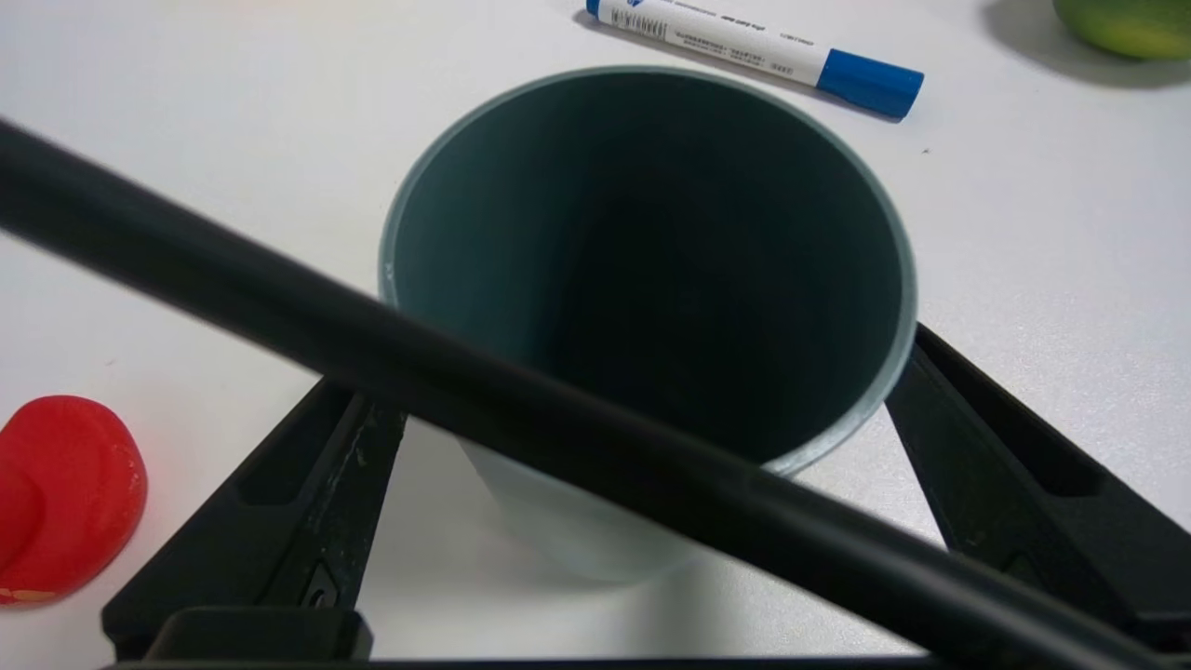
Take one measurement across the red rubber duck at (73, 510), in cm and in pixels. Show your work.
Actual span ≈ 5.0 cm
Opposite edges: (73, 395), (73, 593)
Apparent span = 593 - 395 = 198 px
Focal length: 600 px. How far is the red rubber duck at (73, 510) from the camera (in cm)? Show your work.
Depth = focal length × actual span / apparent span = 600 × 5.0 / 198 = 15.2 cm
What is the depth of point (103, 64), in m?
0.254
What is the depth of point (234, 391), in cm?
18.3
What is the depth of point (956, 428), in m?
0.092
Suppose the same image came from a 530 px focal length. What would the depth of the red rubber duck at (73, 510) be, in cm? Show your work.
Depth = focal length × actual span / apparent span = 530 × 5.0 / 198 = 13.4 cm
